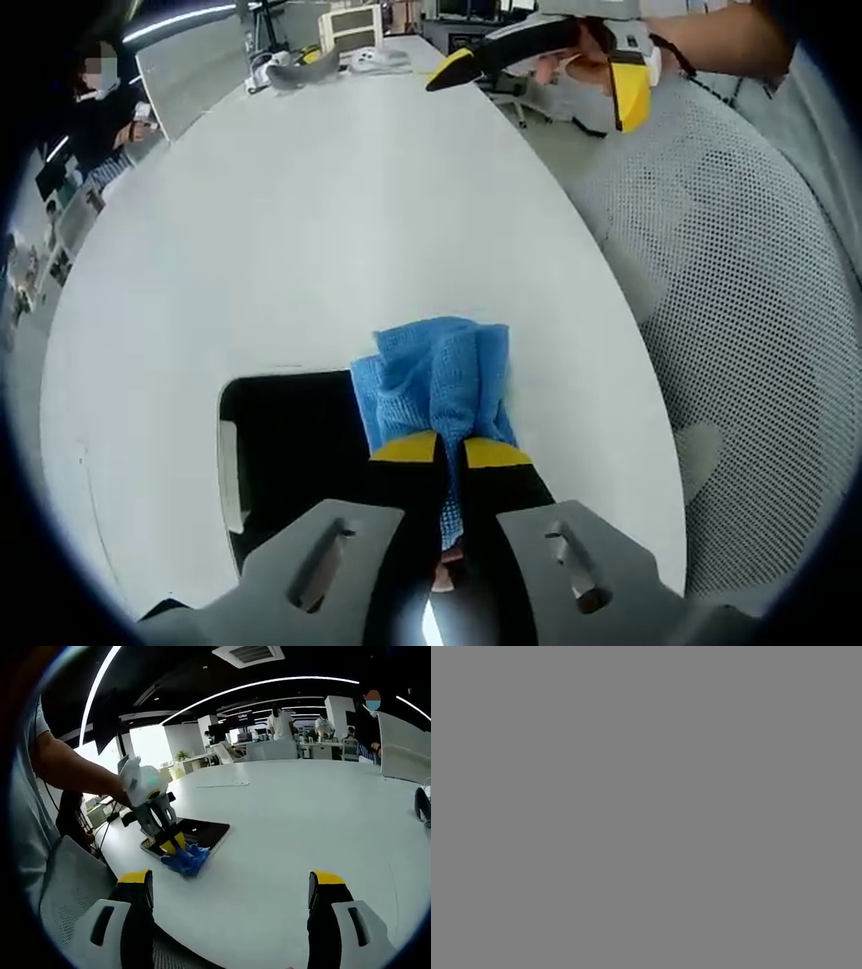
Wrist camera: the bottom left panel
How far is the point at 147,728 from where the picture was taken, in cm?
345.5 centimeters
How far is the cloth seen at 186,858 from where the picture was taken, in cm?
23.5 centimeters
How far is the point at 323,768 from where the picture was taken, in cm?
66.8 centimeters
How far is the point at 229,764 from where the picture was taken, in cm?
128.1 centimeters
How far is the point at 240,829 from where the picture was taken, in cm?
32.7 centimeters
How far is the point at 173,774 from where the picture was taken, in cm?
375.2 centimeters
